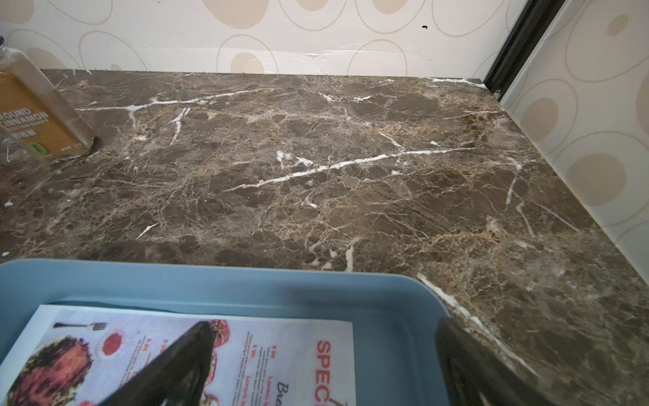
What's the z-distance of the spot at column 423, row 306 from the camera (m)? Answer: 0.132
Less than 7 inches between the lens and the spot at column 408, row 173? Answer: No.
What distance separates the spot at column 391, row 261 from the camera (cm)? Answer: 18.2
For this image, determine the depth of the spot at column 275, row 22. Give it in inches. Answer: 13.6
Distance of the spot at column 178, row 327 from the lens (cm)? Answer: 14.7
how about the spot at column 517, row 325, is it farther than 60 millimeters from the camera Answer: Yes.
